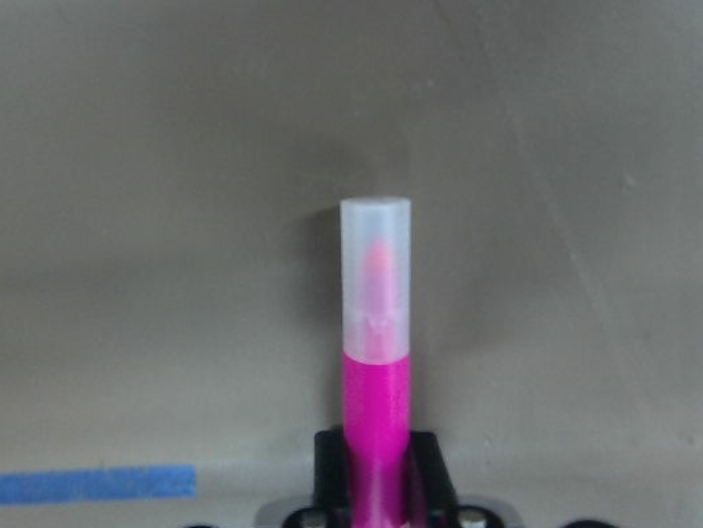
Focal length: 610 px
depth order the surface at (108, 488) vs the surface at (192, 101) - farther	The surface at (108, 488)
